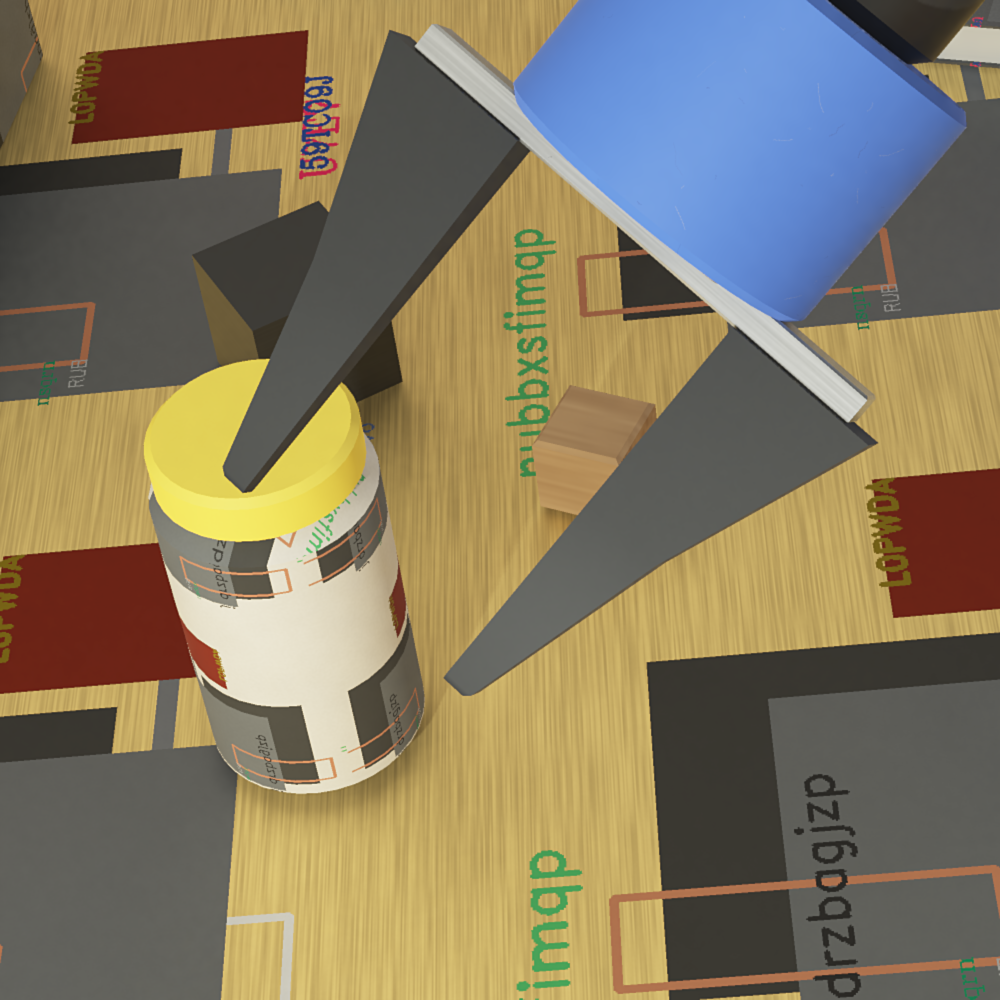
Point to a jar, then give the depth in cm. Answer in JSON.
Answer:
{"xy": [286, 589], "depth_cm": 69.3}

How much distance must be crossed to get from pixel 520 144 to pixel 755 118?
5.5 cm

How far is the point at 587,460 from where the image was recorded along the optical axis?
801 millimetres

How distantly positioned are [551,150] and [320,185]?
0.483m

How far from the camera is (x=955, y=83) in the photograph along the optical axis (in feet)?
3.125

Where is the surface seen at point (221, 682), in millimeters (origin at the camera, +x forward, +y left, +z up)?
(726, 74, -48)

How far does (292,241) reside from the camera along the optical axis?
0.859 m

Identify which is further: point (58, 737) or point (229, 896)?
point (58, 737)

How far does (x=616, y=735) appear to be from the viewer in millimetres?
759

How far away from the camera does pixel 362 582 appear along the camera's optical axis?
707mm

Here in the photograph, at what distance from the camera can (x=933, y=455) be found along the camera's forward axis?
0.823 meters

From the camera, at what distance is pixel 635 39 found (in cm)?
44.6

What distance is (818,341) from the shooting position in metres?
0.865

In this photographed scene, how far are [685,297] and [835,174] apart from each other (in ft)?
1.449

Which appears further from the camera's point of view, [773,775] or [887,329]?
[887,329]

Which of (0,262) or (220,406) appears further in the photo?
(0,262)

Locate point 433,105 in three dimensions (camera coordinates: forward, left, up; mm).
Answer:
(482, 12, 69)

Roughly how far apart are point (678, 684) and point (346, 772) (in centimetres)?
9.7
